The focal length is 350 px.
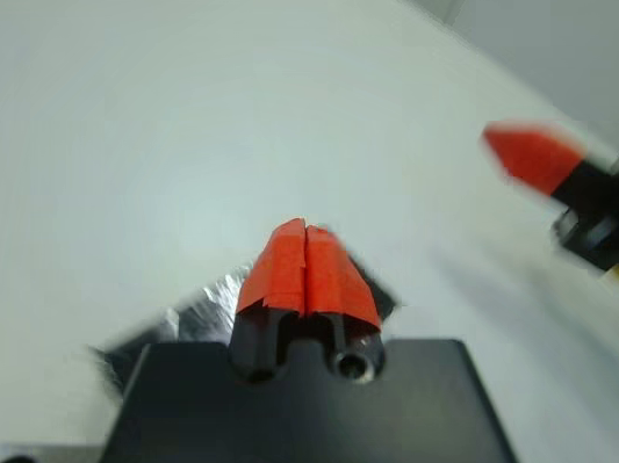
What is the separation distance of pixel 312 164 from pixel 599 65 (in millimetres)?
675

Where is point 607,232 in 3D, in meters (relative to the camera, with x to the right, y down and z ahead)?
(0.172, 0.001, 0.202)

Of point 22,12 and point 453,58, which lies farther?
point 453,58

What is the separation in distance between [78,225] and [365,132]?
0.813 feet

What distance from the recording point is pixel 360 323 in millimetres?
75

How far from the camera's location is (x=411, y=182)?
30.1cm

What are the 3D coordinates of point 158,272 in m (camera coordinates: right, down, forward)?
(-0.070, 0.019, 0.160)

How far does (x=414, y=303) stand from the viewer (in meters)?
0.206

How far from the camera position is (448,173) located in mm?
339

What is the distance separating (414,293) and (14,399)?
0.194m

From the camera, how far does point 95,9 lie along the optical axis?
30.4cm

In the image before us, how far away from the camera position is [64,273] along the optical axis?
145 mm

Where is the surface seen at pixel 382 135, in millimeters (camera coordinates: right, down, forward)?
(69, -90, 341)

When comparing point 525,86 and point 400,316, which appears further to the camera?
point 525,86

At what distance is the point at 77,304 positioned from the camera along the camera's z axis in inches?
5.44

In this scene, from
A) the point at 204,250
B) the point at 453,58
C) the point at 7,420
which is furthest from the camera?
the point at 453,58

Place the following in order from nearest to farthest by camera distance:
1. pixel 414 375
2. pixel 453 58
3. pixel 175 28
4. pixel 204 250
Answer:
pixel 414 375
pixel 204 250
pixel 175 28
pixel 453 58

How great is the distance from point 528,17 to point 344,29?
40.8 cm

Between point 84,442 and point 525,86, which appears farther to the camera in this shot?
point 525,86

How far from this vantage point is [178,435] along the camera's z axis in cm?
4.4

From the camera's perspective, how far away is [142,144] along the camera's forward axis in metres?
0.213

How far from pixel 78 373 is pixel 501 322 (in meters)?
0.231

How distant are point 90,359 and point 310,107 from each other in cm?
26.7
